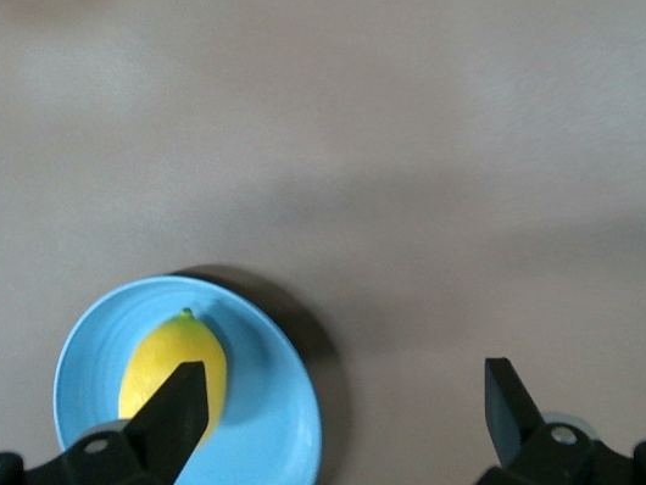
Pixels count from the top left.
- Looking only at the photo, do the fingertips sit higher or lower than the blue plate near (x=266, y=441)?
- Higher.
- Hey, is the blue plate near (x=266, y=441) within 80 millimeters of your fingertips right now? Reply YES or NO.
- NO.
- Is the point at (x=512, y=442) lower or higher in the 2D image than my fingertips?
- Lower.
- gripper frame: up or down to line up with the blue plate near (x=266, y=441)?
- Down.
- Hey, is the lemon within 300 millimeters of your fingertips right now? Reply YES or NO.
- YES.
